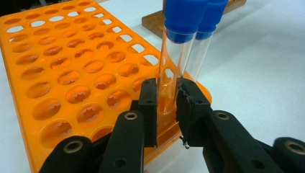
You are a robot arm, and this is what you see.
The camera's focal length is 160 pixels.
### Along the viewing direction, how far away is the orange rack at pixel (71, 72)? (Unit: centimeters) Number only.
13.5

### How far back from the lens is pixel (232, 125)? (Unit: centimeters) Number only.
6.4

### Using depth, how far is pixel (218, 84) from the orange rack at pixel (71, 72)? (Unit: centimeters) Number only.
16.2

